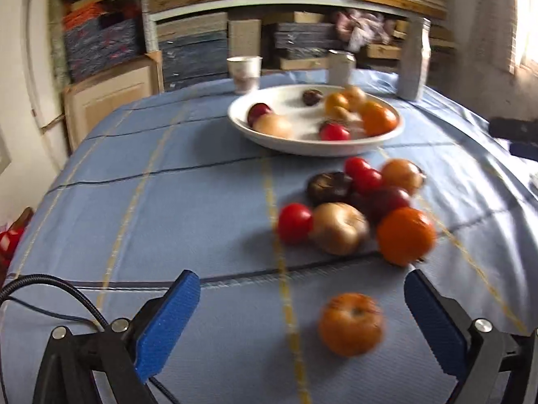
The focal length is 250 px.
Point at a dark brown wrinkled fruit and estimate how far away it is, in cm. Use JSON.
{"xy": [324, 187], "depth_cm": 23.1}
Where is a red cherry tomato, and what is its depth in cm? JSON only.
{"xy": [295, 220], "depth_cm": 19.2}
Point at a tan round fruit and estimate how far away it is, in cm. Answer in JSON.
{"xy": [269, 124], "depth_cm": 29.6}
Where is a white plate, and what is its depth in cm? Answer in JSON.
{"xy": [285, 100], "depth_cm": 43.4}
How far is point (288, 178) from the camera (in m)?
0.272
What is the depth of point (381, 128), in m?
0.309
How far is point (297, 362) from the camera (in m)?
0.130
